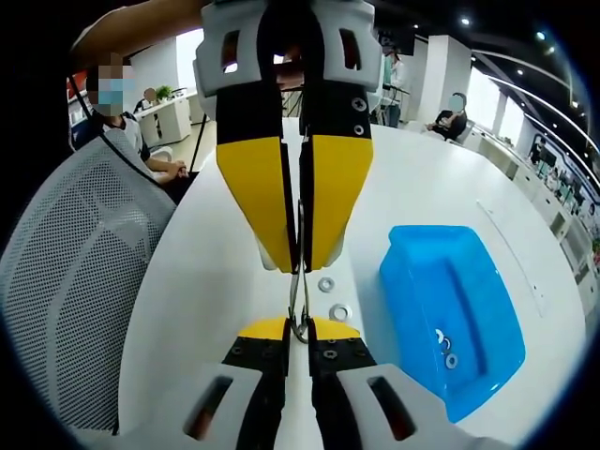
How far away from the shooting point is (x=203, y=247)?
0.200 metres

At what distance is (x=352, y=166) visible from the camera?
0.060 metres

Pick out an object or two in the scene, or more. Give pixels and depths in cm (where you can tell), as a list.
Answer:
- mesh office chair [66, 254]
- thin metal tweezers [298, 302]
- container [469, 282]: 15.7 cm

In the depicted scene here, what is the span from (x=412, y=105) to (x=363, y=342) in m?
4.696

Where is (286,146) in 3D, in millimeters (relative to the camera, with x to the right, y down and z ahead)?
(-5, -27, 60)

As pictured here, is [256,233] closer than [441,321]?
Yes

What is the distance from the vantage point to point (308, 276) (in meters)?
0.183

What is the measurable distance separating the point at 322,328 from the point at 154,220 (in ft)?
0.824

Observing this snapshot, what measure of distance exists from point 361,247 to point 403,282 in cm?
7.8

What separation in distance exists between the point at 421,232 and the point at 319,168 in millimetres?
147

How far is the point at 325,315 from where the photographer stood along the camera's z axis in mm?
155

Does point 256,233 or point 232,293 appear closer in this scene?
point 256,233

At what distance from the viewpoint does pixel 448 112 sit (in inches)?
58.09

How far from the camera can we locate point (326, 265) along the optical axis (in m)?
0.072

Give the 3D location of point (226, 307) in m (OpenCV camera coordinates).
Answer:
(-0.066, 0.068, 0.155)

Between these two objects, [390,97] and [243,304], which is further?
[390,97]

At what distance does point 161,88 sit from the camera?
209.2 centimetres

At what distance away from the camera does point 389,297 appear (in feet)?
0.525
